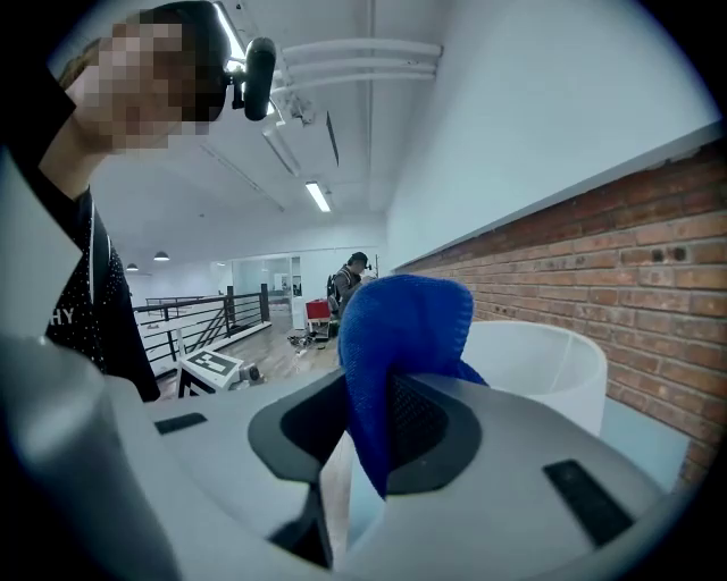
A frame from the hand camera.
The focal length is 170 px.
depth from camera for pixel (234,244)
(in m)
4.26 m

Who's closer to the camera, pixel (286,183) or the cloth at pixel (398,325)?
The cloth at pixel (398,325)

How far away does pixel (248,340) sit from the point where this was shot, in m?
3.26 m

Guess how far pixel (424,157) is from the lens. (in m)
1.41 m

